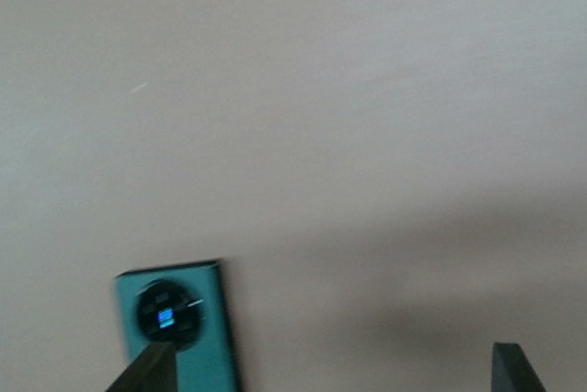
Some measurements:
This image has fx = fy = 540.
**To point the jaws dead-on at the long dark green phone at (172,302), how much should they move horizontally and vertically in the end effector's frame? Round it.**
Left by 0.11 metres / down by 0.04 metres.

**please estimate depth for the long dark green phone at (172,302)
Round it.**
0.32 metres.

